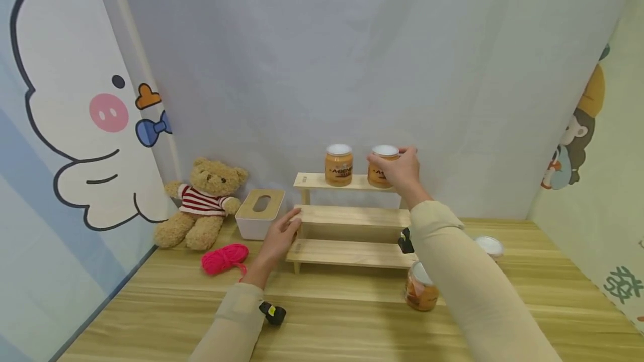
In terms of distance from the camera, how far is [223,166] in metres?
0.708

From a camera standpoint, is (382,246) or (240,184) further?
(240,184)

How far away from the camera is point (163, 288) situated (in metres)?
0.543

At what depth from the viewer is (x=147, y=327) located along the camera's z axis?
0.462 meters

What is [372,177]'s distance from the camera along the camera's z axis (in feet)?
1.912

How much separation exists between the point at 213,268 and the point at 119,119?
0.417 m

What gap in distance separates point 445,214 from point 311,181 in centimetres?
32.3

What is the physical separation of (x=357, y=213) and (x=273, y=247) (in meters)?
0.214

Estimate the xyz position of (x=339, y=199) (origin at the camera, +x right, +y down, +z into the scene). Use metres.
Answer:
(0.039, 0.058, 0.765)

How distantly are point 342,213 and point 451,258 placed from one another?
1.000ft

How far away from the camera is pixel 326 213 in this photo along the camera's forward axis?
0.594 m

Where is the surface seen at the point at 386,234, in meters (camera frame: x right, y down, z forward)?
(0.153, 0.150, 0.658)

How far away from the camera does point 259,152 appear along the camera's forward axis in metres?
0.747

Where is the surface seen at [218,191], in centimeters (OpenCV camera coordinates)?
(-29.3, 2.9, 69.4)

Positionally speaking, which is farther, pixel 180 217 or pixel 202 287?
pixel 180 217

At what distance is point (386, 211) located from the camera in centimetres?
61.2

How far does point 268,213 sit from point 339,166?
0.240 metres

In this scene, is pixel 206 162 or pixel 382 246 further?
pixel 206 162

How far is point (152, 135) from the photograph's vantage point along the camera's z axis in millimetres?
654

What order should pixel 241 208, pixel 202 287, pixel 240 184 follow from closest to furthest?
pixel 202 287, pixel 241 208, pixel 240 184

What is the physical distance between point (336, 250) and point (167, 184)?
0.504 meters

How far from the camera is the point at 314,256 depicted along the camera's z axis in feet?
1.824

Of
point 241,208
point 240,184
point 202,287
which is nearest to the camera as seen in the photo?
point 202,287
